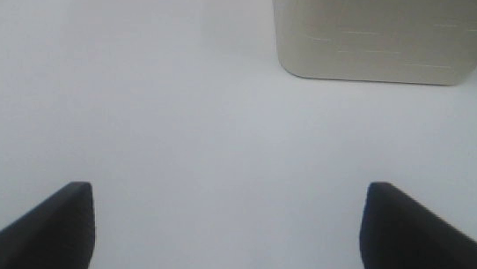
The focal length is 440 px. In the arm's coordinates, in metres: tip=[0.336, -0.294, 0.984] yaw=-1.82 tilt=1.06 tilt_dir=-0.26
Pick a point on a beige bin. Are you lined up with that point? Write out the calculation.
Beige bin: pixel (378, 2)
Going straight down, the gripper lands: below the picture
Gap right in the picture: about 0.144 m
Gap up in the picture: about 0.268 m
Picture right, in the arm's axes = (cos(yaw), sin(yaw)) = (cos(-1.82), sin(-1.82)) = (-0.247, -0.969)
Picture up, in the arm's axes = (-sin(yaw), cos(yaw)) = (0.969, -0.247)
Move = gap right * picture right + gap up * picture up = 0.144 * (-0.247, -0.969) + 0.268 * (0.969, -0.247) = (0.224, -0.206) m
New position = tip + move = (0.336, -0.294) + (0.224, -0.206) = (0.560, -0.500) m
Distance to move = sqrt(0.224^2 + (-0.206)^2) = 0.304 m
Lined up (within 0.02 m)? 0.304 >= 0.02, so no
